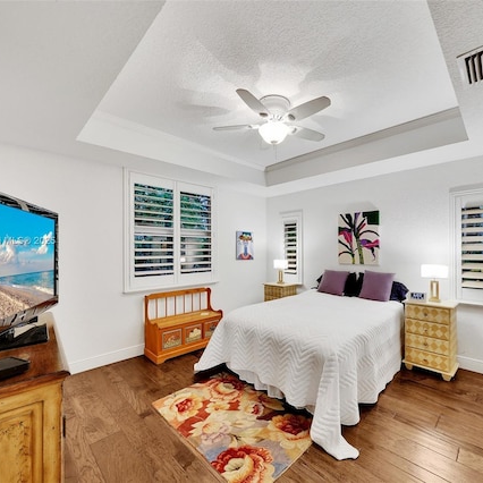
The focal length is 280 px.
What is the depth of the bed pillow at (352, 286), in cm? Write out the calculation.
Opposite edges: (355, 272), (351, 297)
Actual size ≈ 34.8 cm
Size in pixels = √((355 − 351)² + (297 − 272)²) = 25 px
Distance = focal length × actual size ÷ size in pixels = 280 × 34.8 ÷ 25 = 389.8 cm
